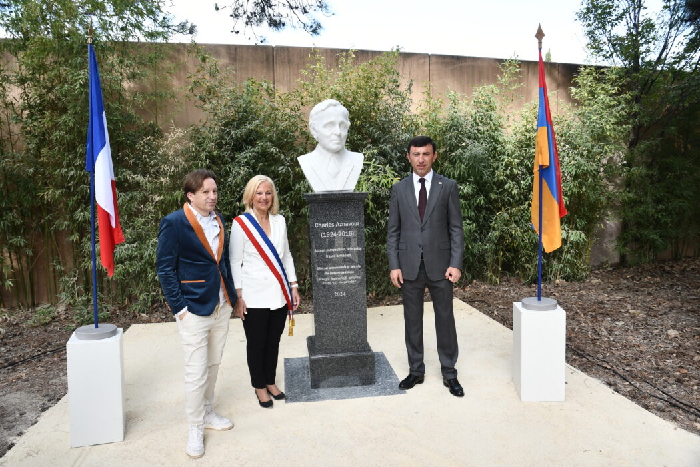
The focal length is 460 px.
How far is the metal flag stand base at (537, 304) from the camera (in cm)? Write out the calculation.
Endpoints: (521, 303), (557, 303)
Real size ≈ 20.5 cm
Size in the image = 557 - 521 = 36 px
Distance = focal length · real size / size in the image = 460 · 20.5 / 36 = 261.9 cm
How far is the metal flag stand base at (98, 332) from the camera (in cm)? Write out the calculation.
Endpoints: (74, 333), (118, 329)
Real size ≈ 21.4 cm
Size in the image = √((118 - 74)² + (333 - 329)²) = 44 px
Distance = focal length · real size / size in the image = 460 · 21.4 / 44 = 223.7 cm
